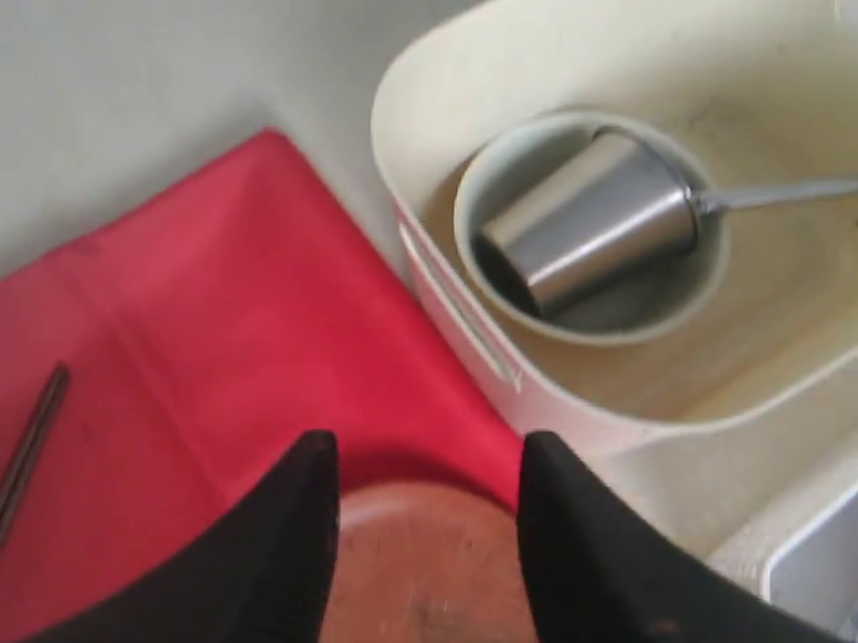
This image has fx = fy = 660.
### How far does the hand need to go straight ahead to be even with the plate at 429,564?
approx. 0.139m

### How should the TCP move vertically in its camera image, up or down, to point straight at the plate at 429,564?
down

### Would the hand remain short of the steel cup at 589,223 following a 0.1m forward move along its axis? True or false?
true

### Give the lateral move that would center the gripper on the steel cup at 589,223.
right: 0.076m

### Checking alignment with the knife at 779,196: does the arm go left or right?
right

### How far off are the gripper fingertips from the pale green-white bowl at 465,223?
approx. 0.209m

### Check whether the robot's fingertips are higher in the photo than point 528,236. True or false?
false

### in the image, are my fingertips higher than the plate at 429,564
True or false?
true

